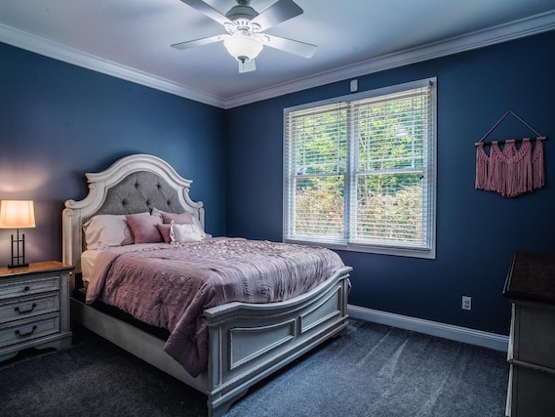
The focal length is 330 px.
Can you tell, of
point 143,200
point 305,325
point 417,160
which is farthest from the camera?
point 143,200

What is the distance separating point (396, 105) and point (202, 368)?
9.31ft

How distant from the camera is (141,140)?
383 centimetres

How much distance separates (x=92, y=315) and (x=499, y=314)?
3396mm

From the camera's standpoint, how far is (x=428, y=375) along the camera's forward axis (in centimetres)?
230

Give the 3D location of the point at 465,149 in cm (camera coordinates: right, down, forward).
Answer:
(165, -51, 285)

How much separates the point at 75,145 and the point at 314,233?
265 cm

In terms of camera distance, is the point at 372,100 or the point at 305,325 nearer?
the point at 305,325

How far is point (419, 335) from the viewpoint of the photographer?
301cm

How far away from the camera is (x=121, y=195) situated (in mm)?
3516

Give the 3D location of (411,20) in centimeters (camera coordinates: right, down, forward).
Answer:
(106, -148, 259)

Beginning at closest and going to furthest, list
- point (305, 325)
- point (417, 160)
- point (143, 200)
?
point (305, 325)
point (417, 160)
point (143, 200)

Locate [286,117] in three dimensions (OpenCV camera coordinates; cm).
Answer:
(11, -113, 411)

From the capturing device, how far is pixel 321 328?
270 centimetres

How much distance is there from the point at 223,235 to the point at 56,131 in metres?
2.35

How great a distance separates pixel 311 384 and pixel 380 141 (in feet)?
7.61

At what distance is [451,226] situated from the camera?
2.93 m

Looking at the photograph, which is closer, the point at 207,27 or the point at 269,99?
the point at 207,27

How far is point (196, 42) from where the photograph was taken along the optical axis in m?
2.39

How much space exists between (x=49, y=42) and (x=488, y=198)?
13.5 ft

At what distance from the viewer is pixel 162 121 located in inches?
159

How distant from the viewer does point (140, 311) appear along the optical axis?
2218 millimetres

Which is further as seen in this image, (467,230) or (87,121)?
(87,121)
